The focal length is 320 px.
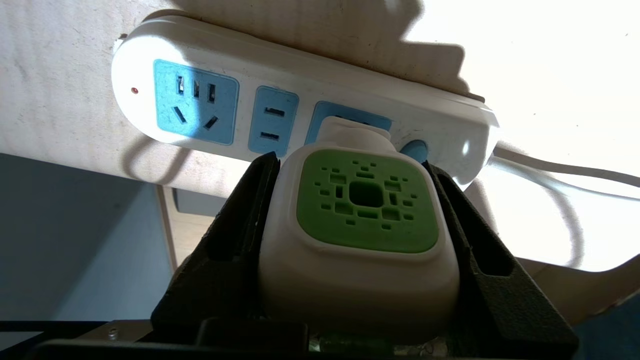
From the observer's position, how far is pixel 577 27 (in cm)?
14.4

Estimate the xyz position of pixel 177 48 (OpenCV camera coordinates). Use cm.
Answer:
(-6.1, -5.5, 13.6)

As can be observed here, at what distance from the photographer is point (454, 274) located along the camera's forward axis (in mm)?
75

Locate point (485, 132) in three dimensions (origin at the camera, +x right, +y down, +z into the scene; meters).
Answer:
(0.079, -0.023, 0.157)

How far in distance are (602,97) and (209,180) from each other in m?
0.22

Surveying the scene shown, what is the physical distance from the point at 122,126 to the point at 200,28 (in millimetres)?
81

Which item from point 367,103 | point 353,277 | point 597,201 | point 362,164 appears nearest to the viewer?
point 353,277

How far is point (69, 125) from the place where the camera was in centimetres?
18.3

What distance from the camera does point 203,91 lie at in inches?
5.70

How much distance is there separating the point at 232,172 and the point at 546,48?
17.8cm

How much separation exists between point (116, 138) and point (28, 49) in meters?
0.05

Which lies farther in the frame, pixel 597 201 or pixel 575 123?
pixel 597 201

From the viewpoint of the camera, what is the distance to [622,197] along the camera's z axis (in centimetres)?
20.5

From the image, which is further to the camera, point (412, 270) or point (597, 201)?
point (597, 201)

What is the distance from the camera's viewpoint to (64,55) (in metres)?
0.16

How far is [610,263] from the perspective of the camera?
0.24 metres

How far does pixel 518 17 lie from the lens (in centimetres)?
14.2

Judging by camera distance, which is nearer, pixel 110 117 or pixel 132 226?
pixel 110 117

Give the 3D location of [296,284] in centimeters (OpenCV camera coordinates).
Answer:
(-0.6, 2.3, 7.0)

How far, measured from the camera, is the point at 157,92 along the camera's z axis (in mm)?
145

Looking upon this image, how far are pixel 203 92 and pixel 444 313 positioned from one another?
0.13m

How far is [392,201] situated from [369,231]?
0.045 feet

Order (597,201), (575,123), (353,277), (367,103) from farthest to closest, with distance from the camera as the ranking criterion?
(597,201) > (575,123) > (367,103) > (353,277)
